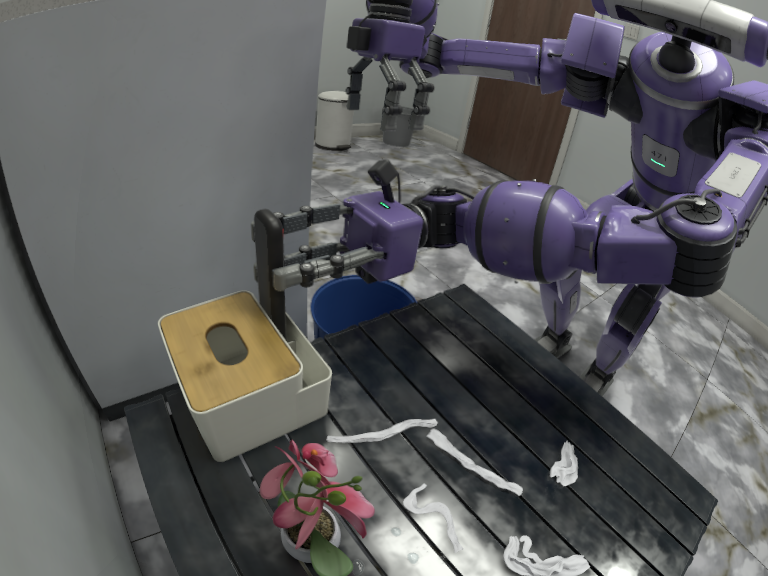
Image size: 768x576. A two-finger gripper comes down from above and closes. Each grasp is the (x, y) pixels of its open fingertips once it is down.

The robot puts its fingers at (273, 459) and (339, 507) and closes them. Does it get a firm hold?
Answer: No

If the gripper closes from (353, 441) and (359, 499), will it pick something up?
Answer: No

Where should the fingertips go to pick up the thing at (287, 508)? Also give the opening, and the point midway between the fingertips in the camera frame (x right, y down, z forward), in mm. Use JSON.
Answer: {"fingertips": [[271, 513], [331, 454]], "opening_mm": 57, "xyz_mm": [-51, 122, 223]}

